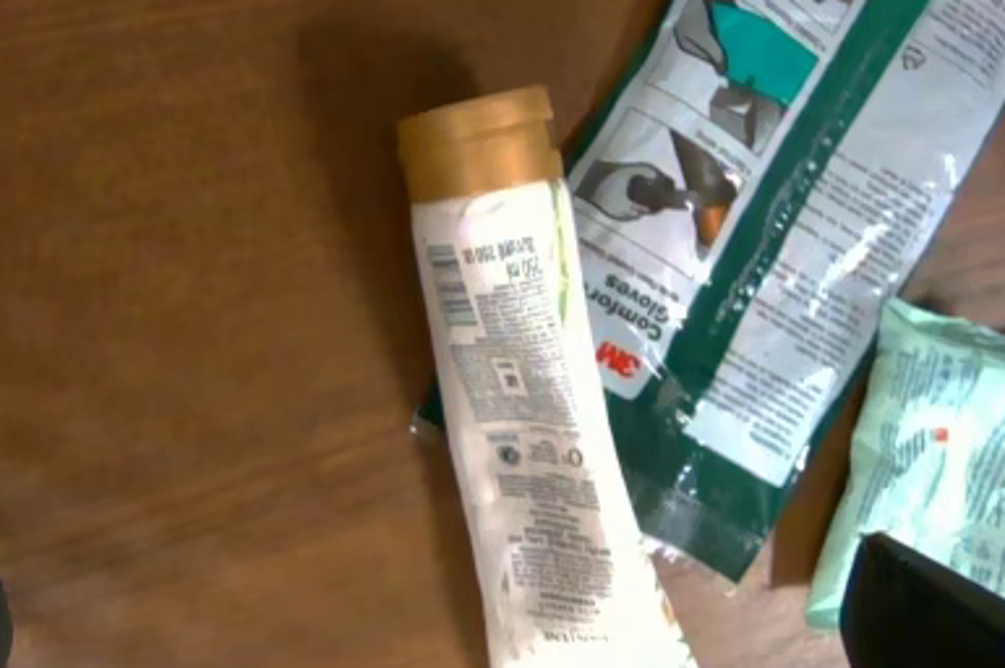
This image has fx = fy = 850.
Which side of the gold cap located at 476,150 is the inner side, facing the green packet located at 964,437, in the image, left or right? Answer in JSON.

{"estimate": "right"}

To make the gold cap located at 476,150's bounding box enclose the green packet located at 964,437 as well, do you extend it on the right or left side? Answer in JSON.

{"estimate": "right"}

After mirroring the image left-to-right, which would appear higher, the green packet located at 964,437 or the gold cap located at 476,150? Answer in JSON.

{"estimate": "the gold cap"}

